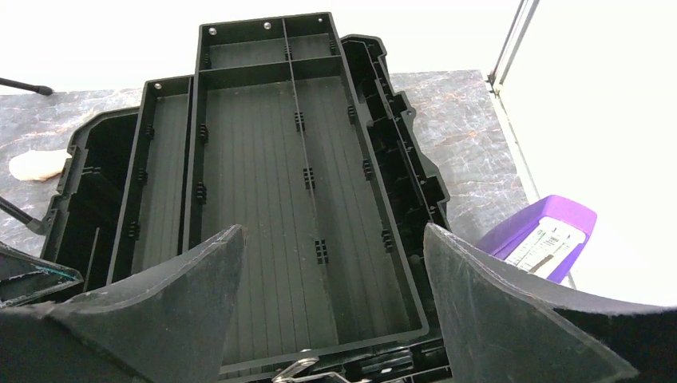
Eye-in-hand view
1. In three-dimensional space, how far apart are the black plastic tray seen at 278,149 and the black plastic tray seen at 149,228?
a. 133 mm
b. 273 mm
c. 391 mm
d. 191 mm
a.
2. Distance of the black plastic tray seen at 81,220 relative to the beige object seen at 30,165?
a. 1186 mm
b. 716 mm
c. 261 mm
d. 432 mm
c.
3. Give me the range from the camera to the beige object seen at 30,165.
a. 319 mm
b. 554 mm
b.
